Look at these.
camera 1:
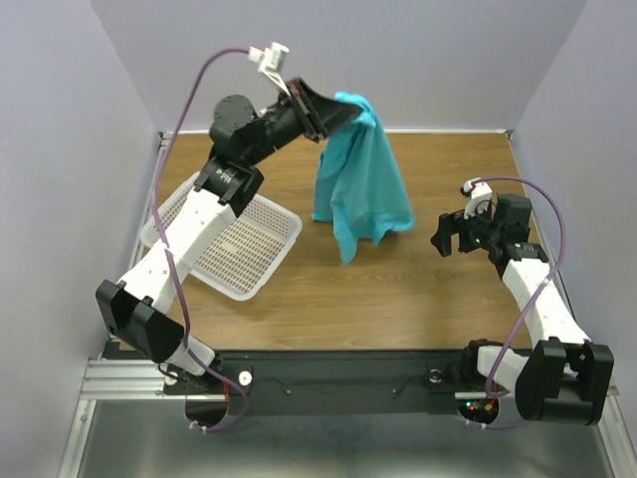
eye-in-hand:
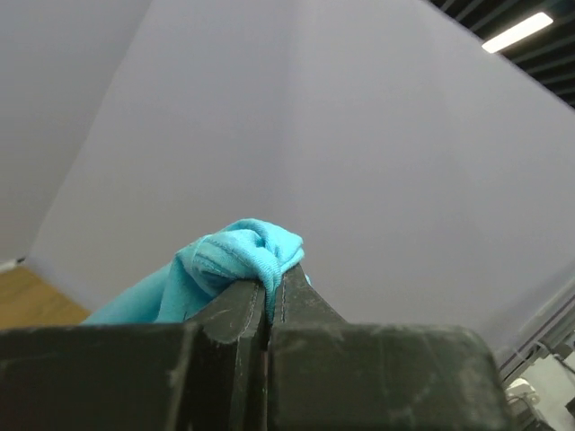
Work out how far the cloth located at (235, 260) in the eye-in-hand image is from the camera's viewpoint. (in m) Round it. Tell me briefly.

Maybe 0.11 meters.

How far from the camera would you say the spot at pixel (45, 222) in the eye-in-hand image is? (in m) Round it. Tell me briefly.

Estimated at 0.83 meters.

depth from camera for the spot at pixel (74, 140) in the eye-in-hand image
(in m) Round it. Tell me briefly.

I'd say 0.75 meters.

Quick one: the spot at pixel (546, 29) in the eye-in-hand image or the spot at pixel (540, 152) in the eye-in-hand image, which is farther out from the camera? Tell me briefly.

The more distant is the spot at pixel (546, 29) in the eye-in-hand image.

